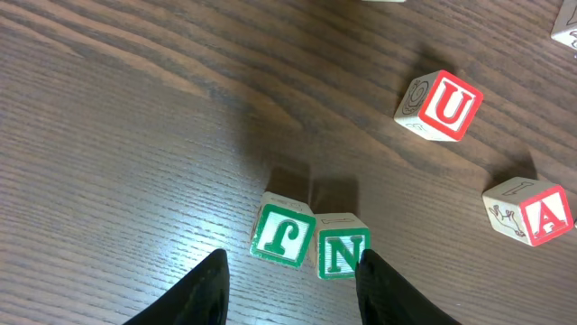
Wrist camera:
Query: Filling the blank in 'the cube at <283, 229> is to the ___ of the block at <442, 102>', which word makes it true, left or right?
A: left
B: right
Result: A
Query: In a mirrored copy of this image, which would be further right, the cube at <283, 229> or the block at <442, 102>?
A: the cube
B: the block
Result: A
